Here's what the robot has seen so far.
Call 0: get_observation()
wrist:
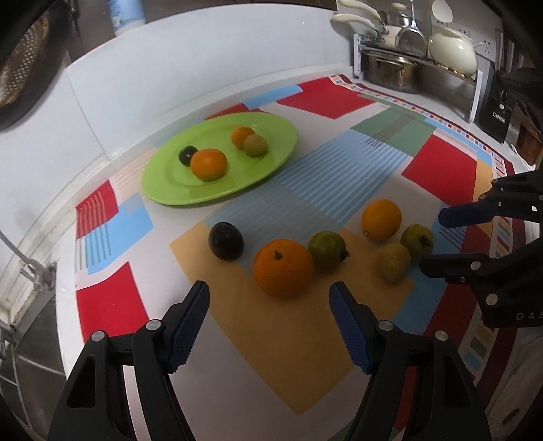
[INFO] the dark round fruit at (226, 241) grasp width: 2.8 cm
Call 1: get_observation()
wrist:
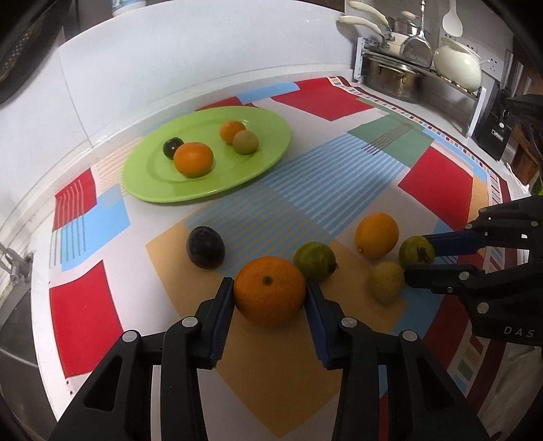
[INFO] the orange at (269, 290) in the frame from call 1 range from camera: 9.8 cm
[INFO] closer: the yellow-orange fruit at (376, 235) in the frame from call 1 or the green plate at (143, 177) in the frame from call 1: The yellow-orange fruit
